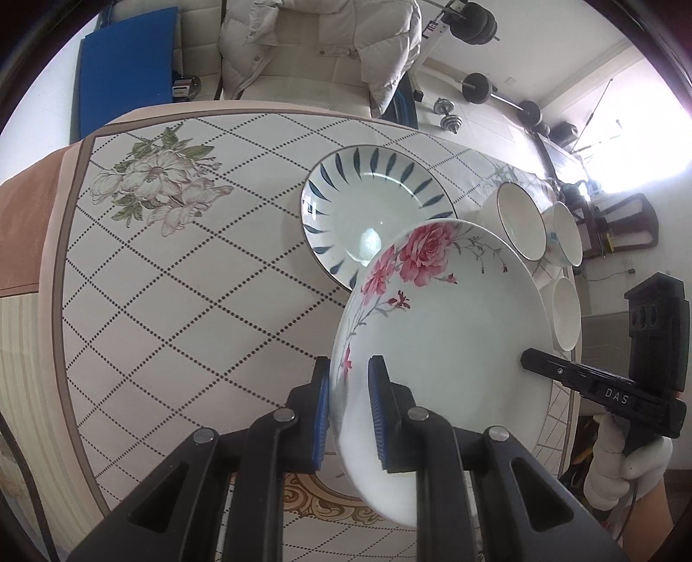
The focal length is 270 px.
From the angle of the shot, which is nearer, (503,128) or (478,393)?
(478,393)

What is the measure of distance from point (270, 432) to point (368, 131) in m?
0.34

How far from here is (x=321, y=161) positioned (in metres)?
0.23

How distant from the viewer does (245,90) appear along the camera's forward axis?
1.832ft

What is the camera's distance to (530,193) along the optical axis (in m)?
0.39

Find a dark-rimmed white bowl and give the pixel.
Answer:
(519,221)

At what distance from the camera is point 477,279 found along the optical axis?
0.566ft

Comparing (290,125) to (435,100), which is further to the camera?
(435,100)

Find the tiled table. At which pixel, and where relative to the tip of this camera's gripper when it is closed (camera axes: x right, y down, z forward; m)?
[182, 281], offset (-0.151, -0.046, 0.079)

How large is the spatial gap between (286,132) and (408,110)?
119.3cm

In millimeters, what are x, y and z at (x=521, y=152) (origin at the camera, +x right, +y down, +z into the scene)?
(1441, -1168, 1608)

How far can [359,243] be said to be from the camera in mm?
262

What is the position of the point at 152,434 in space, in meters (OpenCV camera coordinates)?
(-0.188, 0.135, 0.177)

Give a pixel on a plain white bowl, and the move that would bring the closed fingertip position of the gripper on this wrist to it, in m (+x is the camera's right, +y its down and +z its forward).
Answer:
[567, 320], offset (0.370, 0.010, 0.200)

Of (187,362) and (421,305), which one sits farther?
(187,362)

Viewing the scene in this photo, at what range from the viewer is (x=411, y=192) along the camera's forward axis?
28.9cm

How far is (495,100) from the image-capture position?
1689mm

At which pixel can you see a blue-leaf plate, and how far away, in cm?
(372, 208), 27.3 cm

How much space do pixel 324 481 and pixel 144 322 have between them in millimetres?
233

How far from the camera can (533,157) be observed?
166.3 centimetres

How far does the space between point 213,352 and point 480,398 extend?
222mm

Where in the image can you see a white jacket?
(320,48)

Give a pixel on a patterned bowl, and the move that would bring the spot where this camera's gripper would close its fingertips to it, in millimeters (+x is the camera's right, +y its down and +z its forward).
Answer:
(567, 234), offset (397, -143, 217)
